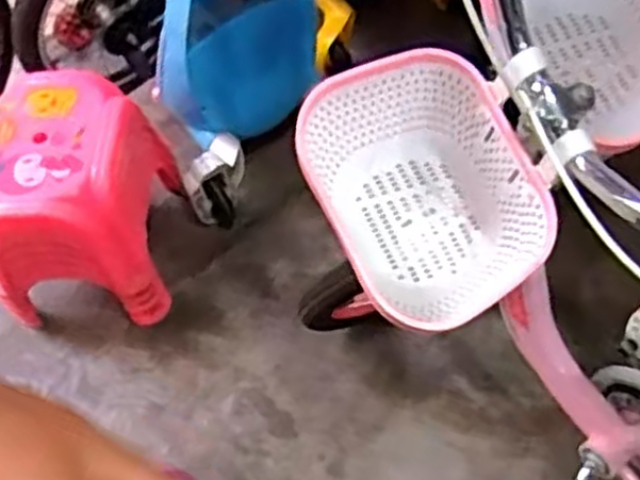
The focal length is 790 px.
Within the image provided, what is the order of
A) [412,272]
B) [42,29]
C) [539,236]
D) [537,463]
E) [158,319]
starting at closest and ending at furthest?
[539,236] → [412,272] → [537,463] → [158,319] → [42,29]

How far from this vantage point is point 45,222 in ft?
3.346

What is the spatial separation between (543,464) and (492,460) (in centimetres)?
7.3

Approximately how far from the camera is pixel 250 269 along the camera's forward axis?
1.258 metres

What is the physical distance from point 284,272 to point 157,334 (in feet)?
0.719

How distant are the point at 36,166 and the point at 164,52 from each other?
0.236 m

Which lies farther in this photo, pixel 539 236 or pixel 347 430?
pixel 347 430

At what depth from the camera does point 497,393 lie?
43.20 inches

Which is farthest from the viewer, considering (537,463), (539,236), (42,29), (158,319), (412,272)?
(42,29)

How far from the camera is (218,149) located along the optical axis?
4.094ft

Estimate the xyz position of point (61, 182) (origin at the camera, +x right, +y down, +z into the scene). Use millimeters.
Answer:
(-330, -72, 1033)

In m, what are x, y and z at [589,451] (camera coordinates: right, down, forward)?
(0.303, 0.238, 0.862)

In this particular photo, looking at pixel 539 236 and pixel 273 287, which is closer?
pixel 539 236

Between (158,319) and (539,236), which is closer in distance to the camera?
(539,236)

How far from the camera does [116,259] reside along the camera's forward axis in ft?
3.546

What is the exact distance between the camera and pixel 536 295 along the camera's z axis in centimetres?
83.5

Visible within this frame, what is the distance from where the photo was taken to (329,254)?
4.267 feet

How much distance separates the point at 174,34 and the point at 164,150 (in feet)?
0.720

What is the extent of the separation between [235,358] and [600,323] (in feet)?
1.749

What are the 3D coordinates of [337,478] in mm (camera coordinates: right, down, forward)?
(23, 325, 1058)

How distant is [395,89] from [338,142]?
7.6 cm

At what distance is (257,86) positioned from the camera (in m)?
1.245

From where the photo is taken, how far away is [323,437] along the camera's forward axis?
109.0 centimetres
